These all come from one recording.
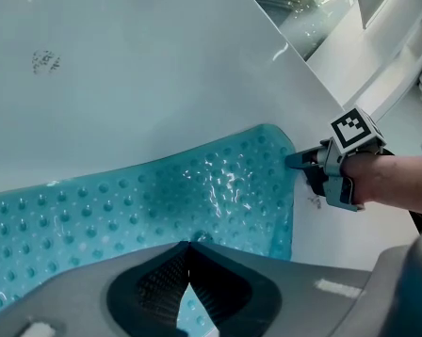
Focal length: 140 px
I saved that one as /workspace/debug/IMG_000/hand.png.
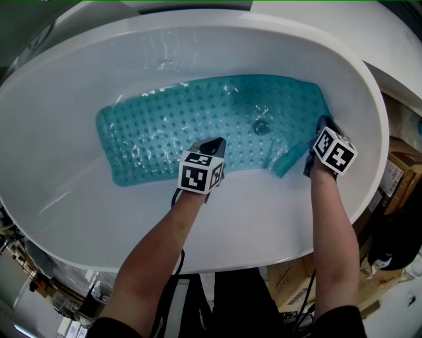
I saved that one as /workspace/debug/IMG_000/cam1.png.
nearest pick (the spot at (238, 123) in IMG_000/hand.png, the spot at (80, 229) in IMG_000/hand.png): The spot at (80, 229) in IMG_000/hand.png
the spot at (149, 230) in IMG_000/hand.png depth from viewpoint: 9 in
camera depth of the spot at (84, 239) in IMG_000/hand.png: 6 in
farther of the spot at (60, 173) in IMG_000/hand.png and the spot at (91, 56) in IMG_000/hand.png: The spot at (60, 173) in IMG_000/hand.png
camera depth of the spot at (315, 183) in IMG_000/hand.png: 11 in
